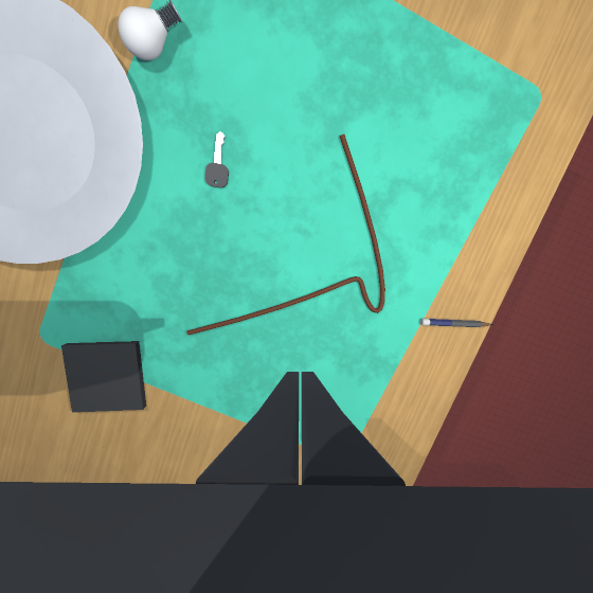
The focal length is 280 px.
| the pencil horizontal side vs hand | Right. |
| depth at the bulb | 24.9 cm. |
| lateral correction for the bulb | 13.6 cm to the left. |
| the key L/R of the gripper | Left. |
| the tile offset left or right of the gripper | 22.4 cm to the left. |
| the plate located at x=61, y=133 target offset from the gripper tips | 24.1 cm to the left; 17.8 cm up; 17.5 cm forward. |
